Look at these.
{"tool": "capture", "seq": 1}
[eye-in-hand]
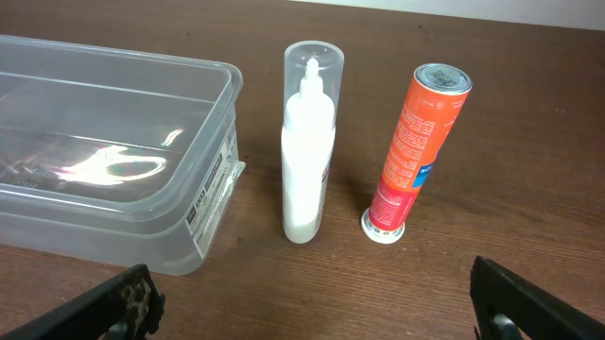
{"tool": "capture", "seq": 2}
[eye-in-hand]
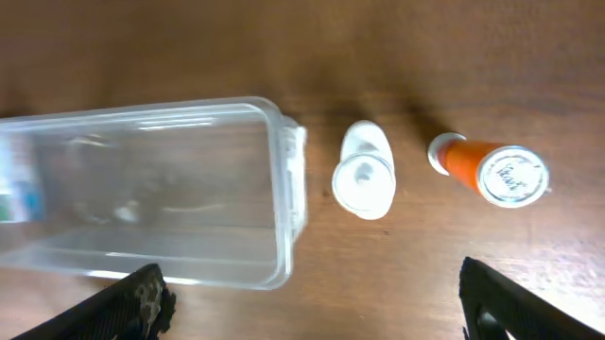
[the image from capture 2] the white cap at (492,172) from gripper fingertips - 98 millimeters.
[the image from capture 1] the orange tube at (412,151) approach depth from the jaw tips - 90 millimeters.
